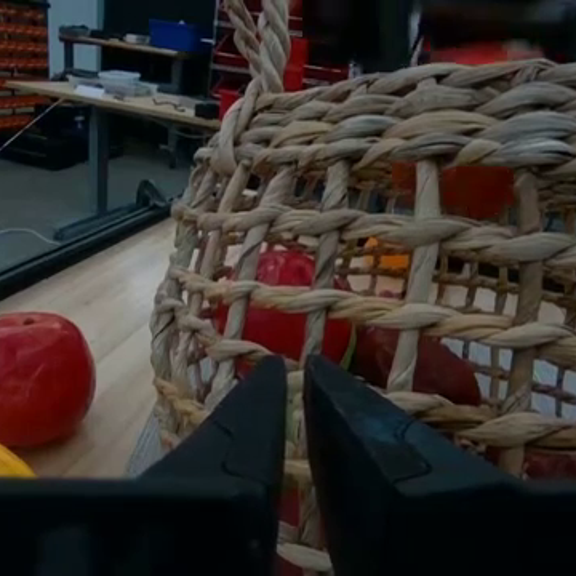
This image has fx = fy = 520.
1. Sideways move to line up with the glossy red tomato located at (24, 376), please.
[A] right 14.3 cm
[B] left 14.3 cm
[B]
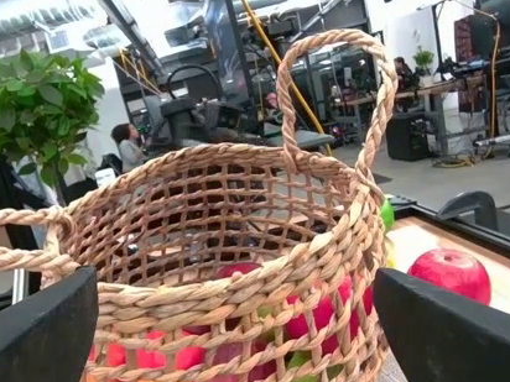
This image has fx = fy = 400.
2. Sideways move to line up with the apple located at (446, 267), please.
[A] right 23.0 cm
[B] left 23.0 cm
[A]
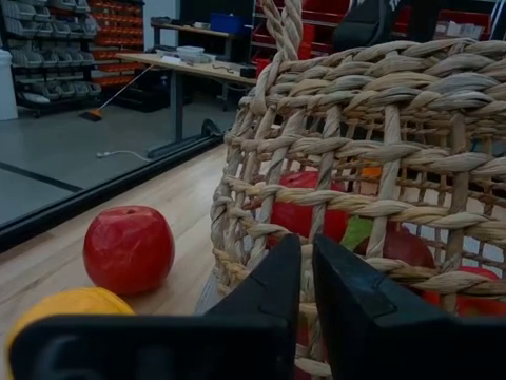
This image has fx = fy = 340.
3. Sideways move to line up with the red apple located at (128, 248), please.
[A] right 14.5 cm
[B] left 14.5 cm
[B]
